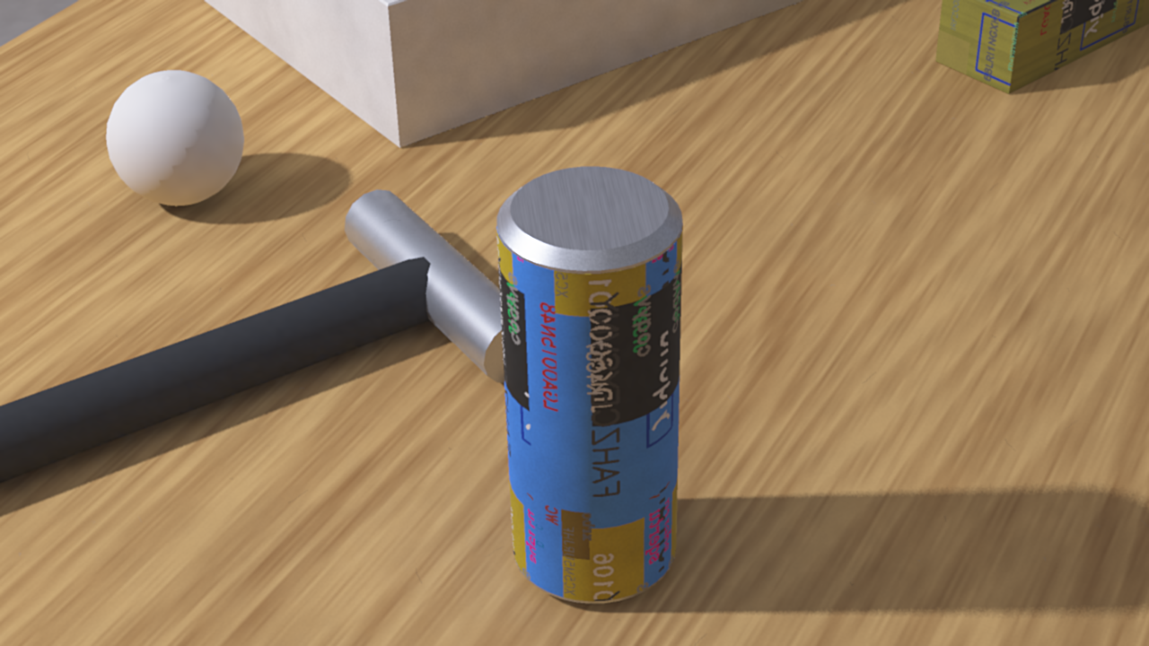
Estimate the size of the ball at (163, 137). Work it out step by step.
Physical span ≈ 5.5 cm
Edge pixels: (107, 137), (243, 137)
Apparent span = 243 - 107 = 136 px
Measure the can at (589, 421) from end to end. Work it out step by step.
Physical span ≈ 13.9 cm
Edge pixels: (589, 166), (589, 603)
Apparent span = 603 - 166 = 437 px
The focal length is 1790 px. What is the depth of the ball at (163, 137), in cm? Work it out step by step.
Distance = focal length × physical span / apparent span = 1790 × 5.5 / 136 = 72.4 cm
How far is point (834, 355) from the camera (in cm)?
67.2
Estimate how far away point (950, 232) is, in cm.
74.0
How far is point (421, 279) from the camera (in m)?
0.68
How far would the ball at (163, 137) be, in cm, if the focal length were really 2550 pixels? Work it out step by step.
Distance = focal length × physical span / apparent span = 2550 × 5.5 / 136 = 103.1 cm
